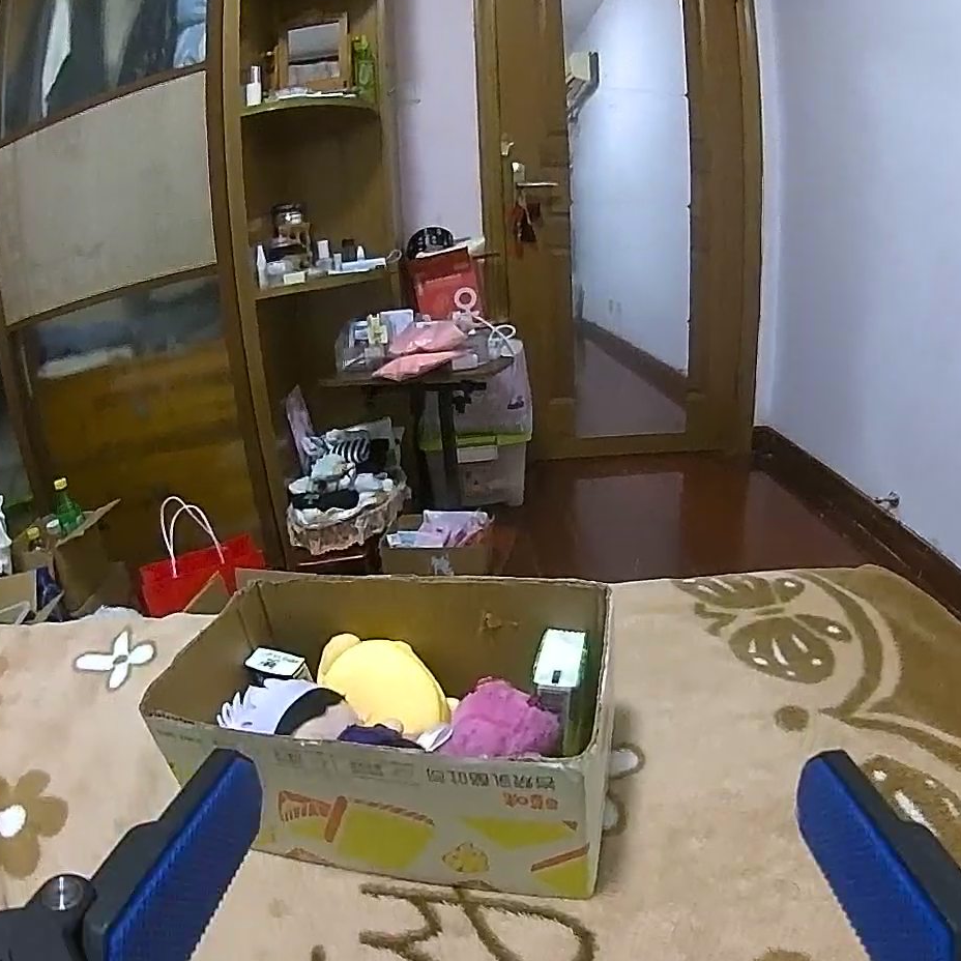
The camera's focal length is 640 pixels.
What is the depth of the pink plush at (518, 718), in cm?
34.4
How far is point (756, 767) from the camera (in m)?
0.37
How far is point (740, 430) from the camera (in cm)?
218.6
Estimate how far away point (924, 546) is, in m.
1.36
